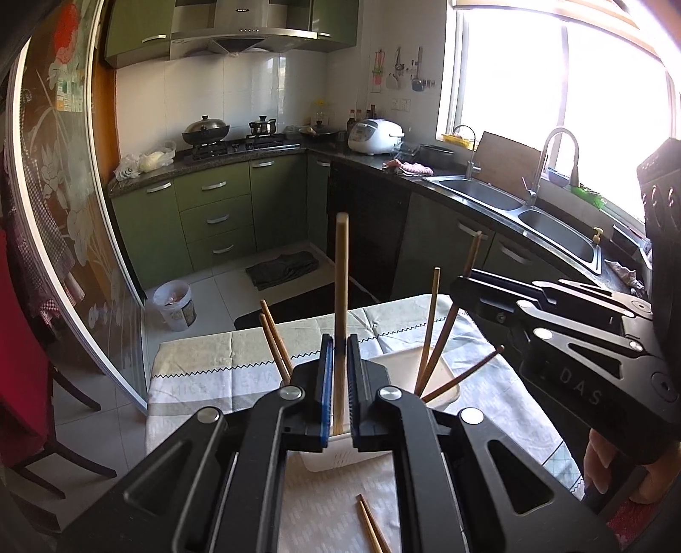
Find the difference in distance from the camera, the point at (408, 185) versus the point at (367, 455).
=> 74.9 cm
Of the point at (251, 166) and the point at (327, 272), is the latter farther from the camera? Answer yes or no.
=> yes
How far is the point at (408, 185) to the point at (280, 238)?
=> 110.0 cm
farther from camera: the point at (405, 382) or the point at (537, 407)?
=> the point at (537, 407)
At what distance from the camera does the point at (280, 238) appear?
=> 183.5 cm
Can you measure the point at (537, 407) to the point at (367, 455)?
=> 31.0 cm
